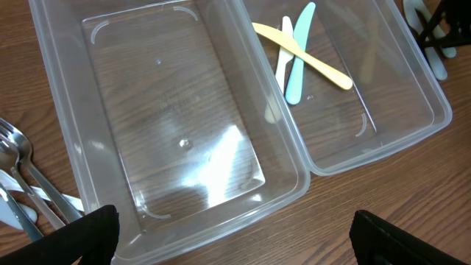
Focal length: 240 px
**Which direction in the picture, right or left, would the light blue knife at (305, 20) travel if it were pushed directly toward the gripper?**
left

**Would a rule saying the gripper must be to the right of the yellow knife at (275, 35), in the camera's view, be satisfied?**
no

